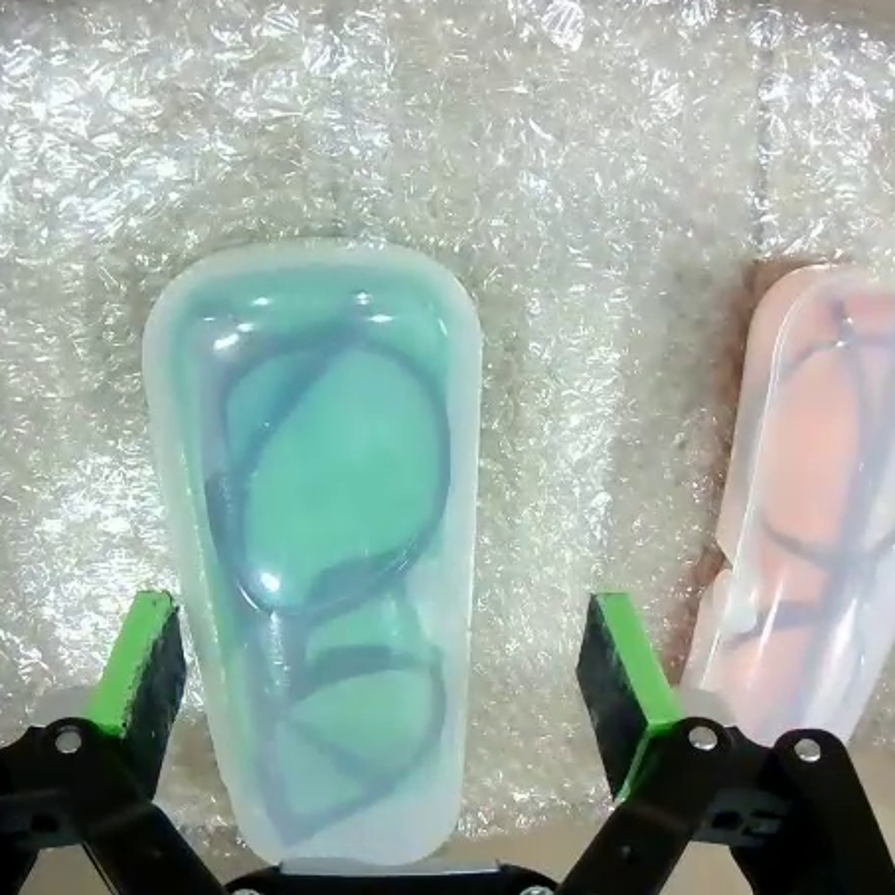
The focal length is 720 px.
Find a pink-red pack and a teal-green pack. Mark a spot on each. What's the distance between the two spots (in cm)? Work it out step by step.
Pink-red pack: at (838, 492), depth ≈ 14.6 cm
Teal-green pack: at (321, 544), depth ≈ 14.5 cm
Difference across the image ≈ 12.0 cm
Depth difference = 14.6 - 14.5 = 0.1 cm
Distance = √(difference across the image² + depth difference²) = √(12.0² + 0.1²) = 12.0 cm
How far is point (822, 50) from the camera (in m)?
0.132
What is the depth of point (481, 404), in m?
0.156
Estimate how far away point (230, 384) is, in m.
0.132
